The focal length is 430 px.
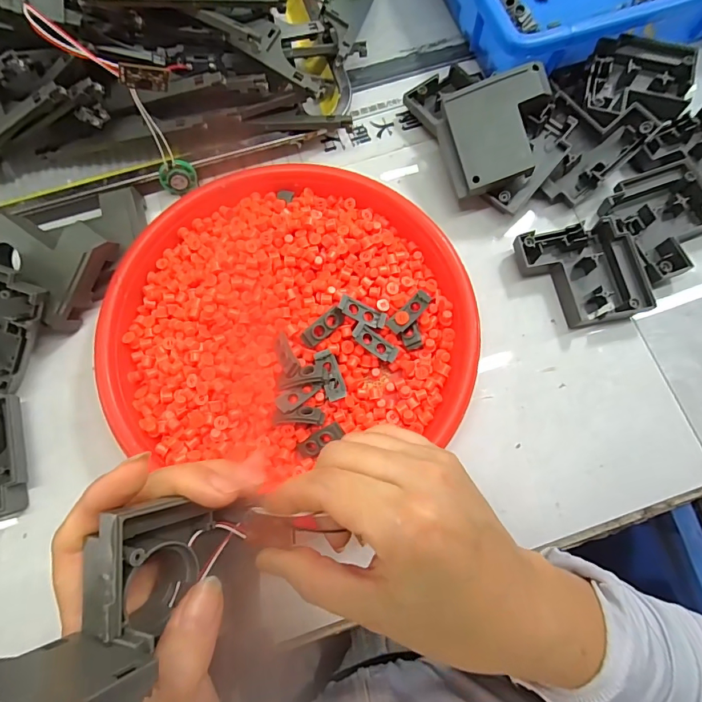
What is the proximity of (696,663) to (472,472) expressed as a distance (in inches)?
5.53

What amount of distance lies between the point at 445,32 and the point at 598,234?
0.245 m

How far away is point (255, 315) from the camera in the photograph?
11.72 inches

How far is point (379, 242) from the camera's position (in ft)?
1.016

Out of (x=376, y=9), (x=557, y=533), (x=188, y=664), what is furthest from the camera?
(x=376, y=9)

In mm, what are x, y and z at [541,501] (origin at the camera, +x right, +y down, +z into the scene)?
(129, 102, 288)

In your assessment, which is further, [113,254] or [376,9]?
[376,9]

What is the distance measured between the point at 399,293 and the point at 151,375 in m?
0.180

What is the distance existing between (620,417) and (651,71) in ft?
0.935

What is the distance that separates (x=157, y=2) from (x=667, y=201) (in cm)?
40.8

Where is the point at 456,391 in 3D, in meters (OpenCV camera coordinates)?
(0.070, 0.027, 0.283)

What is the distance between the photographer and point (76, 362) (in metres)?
0.318

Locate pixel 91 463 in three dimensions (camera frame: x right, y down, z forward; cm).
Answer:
(-18.1, 7.8, 29.6)

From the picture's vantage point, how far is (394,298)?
0.989 feet

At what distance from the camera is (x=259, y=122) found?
0.347 meters

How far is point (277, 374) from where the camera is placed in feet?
0.935

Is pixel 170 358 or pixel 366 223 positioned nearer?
pixel 170 358

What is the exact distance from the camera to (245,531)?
196 millimetres

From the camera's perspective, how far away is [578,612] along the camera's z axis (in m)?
0.181

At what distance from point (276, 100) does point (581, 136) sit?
0.244 m

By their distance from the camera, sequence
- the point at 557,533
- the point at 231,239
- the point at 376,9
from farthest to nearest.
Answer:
the point at 376,9 > the point at 231,239 > the point at 557,533

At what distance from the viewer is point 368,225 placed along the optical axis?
31.7 centimetres

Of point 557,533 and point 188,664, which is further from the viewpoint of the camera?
point 557,533
